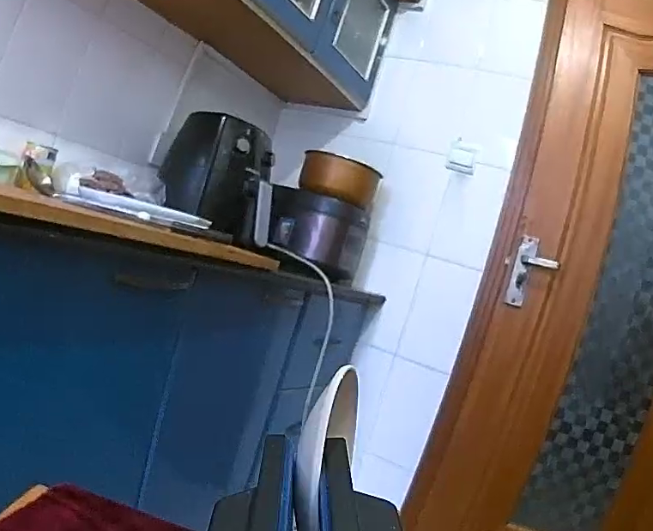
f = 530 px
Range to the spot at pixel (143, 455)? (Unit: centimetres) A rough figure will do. 81cm.
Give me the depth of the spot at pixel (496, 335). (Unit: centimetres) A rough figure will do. 128cm.
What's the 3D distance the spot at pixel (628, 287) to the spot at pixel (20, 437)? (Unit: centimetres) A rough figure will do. 133cm.
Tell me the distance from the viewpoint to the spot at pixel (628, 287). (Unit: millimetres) 1191mm.
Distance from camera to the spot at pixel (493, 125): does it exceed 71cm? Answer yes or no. Yes.
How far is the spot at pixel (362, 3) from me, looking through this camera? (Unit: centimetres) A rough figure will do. 141cm.
